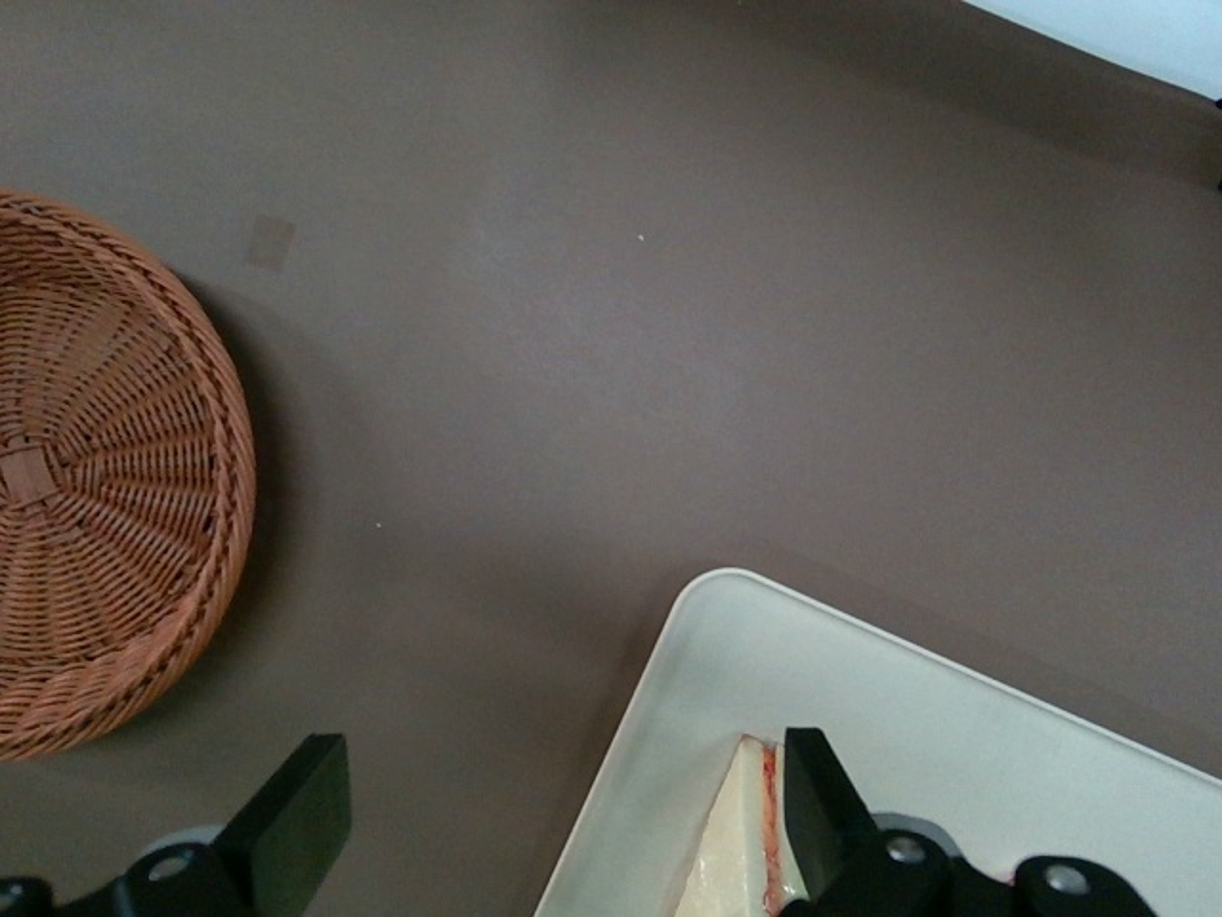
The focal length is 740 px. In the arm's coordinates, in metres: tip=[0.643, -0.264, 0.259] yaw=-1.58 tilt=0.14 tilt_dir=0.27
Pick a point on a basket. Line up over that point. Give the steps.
Basket: pixel (125, 425)
Spot straight below the gripper: (611, 547)
Gap right in the image ≈ -0.276 m
Gap up in the image ≈ 0.071 m
Image right, in the arm's axes = (cos(yaw), sin(yaw)) = (cos(-1.58), sin(-1.58)) = (-0.009, -1.000)
Image up, in the arm's axes = (-sin(yaw), cos(yaw)) = (1.000, -0.009)
Move = gap right × image right + gap up × image up = -0.276 × (-0.009, -1.000) + 0.071 × (1.000, -0.009) = (0.073, 0.275) m
Target = tip + move = (0.643, -0.264) + (0.073, 0.275) = (0.716, 0.011) m
Distance to move = √(0.073² + 0.275²) = 0.285 m
Lined up already (within 0.02 m)? 0.285 ≥ 0.02, so no
